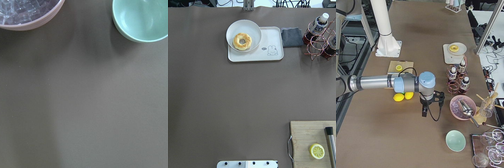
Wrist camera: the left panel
direct distance the spot at pixel 82,131–the mint bowl at 146,19 (inches) = 11.2
the spot at pixel 156,142 distance from lens (inches) = 14.4
depth to the mint bowl at 146,19 (inches) = 14.2
viewer distance to the spot at pixel 78,21 (inches) = 14.1
direct distance the spot at pixel 54,117–the spot at pixel 154,130 (inches) = 8.8
